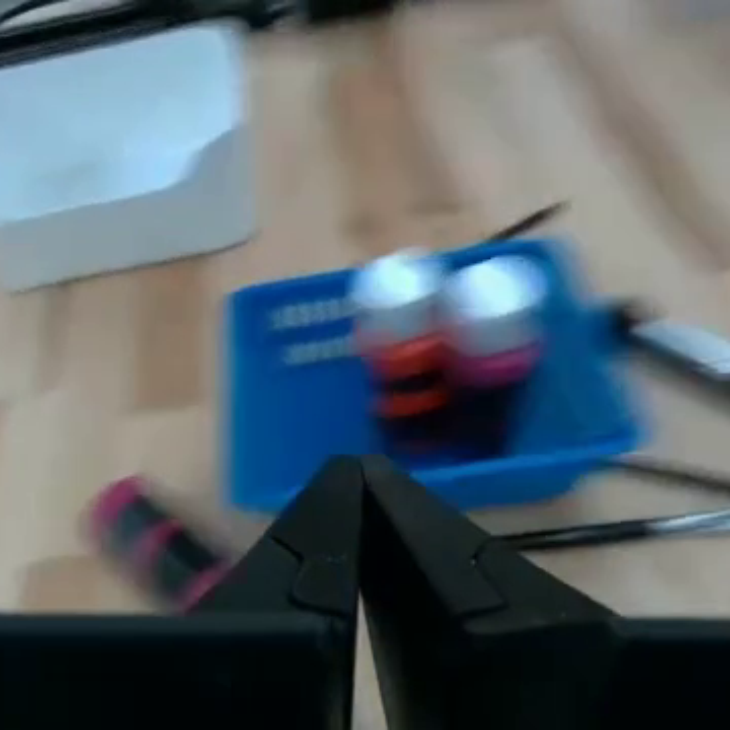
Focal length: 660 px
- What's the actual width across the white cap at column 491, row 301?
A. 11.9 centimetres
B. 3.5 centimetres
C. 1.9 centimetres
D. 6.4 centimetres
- B
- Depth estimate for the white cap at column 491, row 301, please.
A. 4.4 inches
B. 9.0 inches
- B
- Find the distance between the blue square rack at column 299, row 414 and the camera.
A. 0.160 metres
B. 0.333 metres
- B
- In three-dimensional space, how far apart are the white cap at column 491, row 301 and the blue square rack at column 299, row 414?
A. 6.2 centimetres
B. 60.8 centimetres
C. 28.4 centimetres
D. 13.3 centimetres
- D
